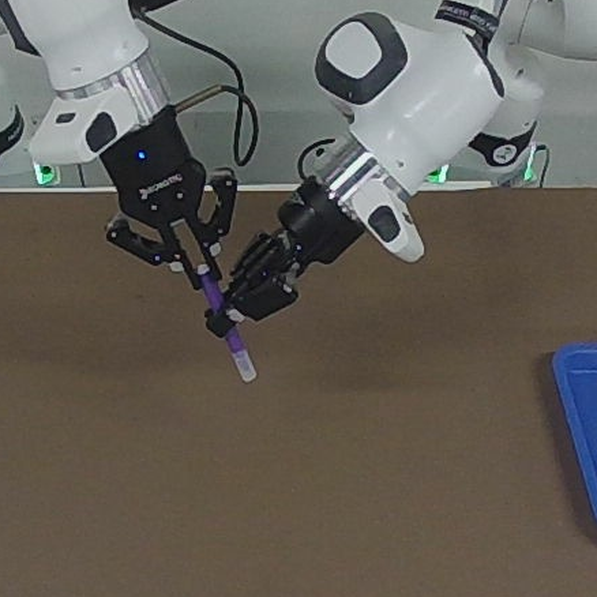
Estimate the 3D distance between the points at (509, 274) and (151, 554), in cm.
62.0
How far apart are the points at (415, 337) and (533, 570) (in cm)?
33.0
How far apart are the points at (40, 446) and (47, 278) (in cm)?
25.9
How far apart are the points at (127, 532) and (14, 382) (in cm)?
25.3
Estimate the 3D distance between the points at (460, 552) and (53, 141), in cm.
61.0
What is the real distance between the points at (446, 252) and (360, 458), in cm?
35.9
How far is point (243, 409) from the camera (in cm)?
102.8
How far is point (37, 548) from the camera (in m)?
0.92
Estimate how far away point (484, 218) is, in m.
1.22
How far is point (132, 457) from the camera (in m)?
0.99
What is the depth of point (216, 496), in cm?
96.1
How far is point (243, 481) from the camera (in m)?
0.97
